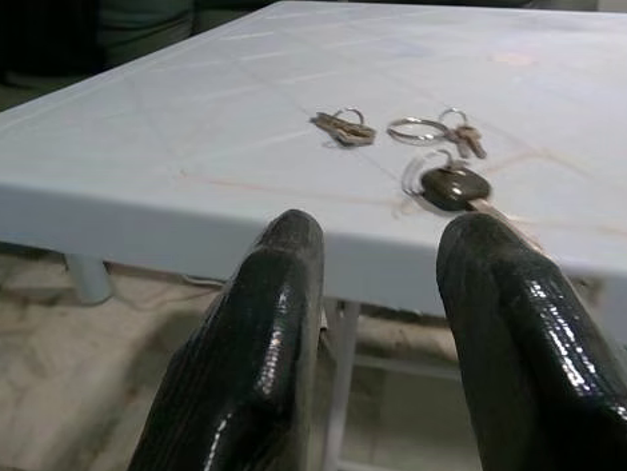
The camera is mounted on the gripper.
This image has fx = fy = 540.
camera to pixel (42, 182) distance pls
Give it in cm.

The camera is 29.4 cm from pixel (42, 182).

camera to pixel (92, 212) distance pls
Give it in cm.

The camera is 27.2 cm from pixel (92, 212).

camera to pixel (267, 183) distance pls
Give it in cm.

The camera is 29.2 cm from pixel (267, 183).

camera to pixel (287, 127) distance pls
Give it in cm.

The camera is 36.7 cm from pixel (287, 127).

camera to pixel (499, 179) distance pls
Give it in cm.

The camera is 29.5 cm from pixel (499, 179).

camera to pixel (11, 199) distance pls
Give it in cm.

The camera is 28.2 cm from pixel (11, 199).

